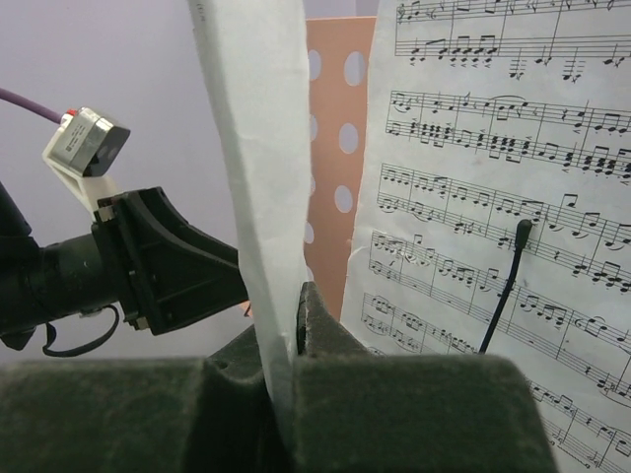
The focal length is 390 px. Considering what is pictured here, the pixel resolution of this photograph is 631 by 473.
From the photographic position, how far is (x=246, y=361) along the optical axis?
0.248 ft

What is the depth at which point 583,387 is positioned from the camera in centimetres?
17.0

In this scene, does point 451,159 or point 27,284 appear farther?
point 27,284

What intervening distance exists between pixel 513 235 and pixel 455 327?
0.063 m

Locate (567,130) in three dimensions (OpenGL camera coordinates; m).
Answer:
(0.099, 0.043, -0.152)

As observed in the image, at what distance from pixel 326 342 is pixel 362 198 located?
0.167m

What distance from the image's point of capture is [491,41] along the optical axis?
0.166 meters

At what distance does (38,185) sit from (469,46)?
687mm

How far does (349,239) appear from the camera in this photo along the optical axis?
0.279m

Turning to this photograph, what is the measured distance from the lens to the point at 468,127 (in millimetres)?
183

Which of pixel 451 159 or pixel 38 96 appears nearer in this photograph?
pixel 451 159

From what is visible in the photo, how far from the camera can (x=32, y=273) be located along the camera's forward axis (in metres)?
0.261

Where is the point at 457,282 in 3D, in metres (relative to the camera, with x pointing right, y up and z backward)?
(0.075, -0.023, -0.207)

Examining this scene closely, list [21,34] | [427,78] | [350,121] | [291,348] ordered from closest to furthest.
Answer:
[291,348]
[427,78]
[350,121]
[21,34]

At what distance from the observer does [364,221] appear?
0.809ft

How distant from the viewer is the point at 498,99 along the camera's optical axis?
170 millimetres

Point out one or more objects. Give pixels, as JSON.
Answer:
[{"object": "black wire clip", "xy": [508, 285]}, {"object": "page", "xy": [247, 148]}]

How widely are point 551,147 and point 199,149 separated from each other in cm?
65.7
